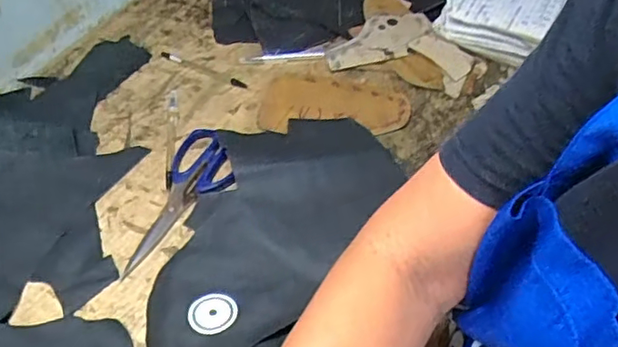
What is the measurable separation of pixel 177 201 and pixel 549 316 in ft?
1.28

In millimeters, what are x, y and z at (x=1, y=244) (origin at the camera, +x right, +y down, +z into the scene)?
(-292, 68, 541)

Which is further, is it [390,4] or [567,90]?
[390,4]

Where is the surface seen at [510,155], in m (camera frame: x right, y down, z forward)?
(0.101, -0.009, 0.287)

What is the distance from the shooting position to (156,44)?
75.1cm

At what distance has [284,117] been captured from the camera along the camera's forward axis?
640mm

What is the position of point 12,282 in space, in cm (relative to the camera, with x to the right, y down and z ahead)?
(-26.9, 9.9, 51.7)

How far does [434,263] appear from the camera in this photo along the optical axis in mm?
321

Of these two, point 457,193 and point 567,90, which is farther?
point 457,193

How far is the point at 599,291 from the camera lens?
0.815 ft

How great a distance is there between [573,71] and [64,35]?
685 millimetres

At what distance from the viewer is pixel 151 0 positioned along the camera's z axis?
82.0 centimetres

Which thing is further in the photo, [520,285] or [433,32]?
[433,32]

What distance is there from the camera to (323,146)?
594mm

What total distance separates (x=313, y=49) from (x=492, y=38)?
214 mm

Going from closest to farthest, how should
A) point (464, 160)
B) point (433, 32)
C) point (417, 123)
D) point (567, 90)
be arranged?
1. point (567, 90)
2. point (464, 160)
3. point (417, 123)
4. point (433, 32)

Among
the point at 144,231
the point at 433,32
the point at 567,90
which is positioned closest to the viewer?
the point at 567,90

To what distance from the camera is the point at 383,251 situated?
0.33 meters

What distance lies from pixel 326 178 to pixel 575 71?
0.32 metres

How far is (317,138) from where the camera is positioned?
606 mm

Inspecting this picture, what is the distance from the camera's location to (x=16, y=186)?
1.906 feet

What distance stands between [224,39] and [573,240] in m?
0.57

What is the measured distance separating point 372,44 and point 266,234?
301mm
